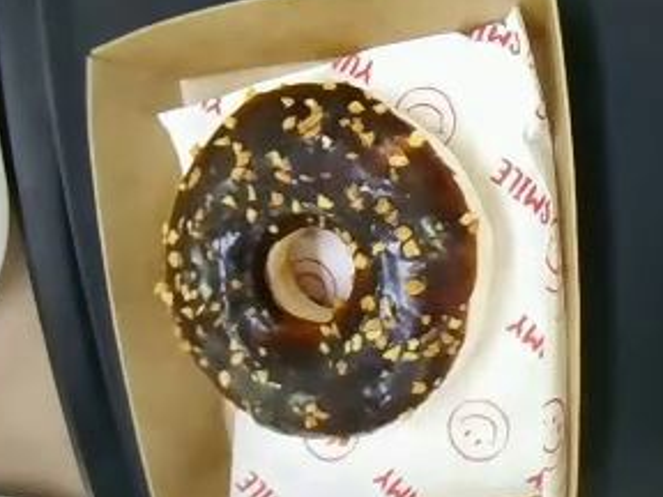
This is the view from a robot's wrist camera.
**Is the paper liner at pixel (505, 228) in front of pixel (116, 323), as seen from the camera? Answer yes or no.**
yes

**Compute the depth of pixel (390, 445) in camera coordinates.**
0.229m

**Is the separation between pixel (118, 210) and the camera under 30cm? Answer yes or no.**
yes

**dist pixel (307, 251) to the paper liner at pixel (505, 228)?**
0.052m

